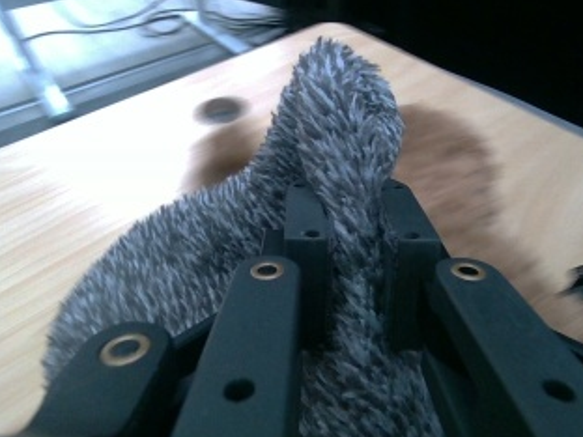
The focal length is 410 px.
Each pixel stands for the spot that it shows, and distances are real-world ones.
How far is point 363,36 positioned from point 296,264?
1.778ft

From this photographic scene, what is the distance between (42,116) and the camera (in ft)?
4.869

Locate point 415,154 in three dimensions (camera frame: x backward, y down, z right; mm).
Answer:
(-382, -62, 120)

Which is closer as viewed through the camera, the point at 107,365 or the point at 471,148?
the point at 107,365

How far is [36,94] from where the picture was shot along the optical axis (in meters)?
1.566

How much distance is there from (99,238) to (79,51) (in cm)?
182.4

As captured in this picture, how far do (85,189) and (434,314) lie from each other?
35.0cm

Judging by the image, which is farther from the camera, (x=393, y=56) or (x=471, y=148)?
(x=393, y=56)

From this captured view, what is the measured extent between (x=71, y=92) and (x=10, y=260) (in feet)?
5.001

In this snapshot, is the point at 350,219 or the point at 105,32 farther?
the point at 105,32

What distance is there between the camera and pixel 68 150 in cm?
39.3

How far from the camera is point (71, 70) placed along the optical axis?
1706mm

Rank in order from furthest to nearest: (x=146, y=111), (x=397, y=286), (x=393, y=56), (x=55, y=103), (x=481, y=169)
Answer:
1. (x=55, y=103)
2. (x=393, y=56)
3. (x=146, y=111)
4. (x=481, y=169)
5. (x=397, y=286)

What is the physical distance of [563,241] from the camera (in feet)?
1.011

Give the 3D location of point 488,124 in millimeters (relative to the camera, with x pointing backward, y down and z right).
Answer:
(-412, -99, 208)

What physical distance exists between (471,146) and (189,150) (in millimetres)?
274

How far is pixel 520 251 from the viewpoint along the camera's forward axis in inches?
11.92

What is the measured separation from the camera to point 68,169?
0.376m

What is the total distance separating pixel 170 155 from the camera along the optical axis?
0.386 meters

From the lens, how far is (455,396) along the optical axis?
6.5 cm

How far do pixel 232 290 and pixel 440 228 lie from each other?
0.281 metres

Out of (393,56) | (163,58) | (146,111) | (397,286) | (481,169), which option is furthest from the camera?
(163,58)

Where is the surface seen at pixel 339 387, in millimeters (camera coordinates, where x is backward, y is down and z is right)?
(-84, 35, 10)
